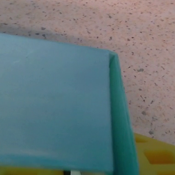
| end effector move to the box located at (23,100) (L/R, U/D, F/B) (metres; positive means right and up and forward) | (-0.026, +0.035, -0.014) |
